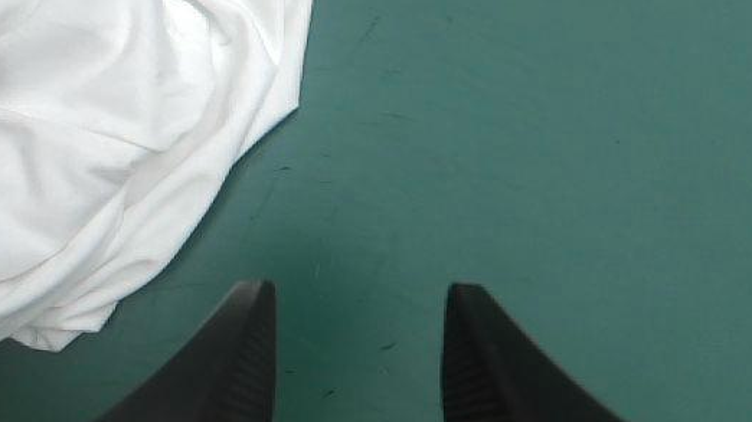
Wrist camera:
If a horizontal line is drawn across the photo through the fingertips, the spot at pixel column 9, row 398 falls below it.
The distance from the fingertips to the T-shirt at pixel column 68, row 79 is 8 inches.
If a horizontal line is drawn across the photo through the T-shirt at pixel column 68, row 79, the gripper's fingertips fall below it.
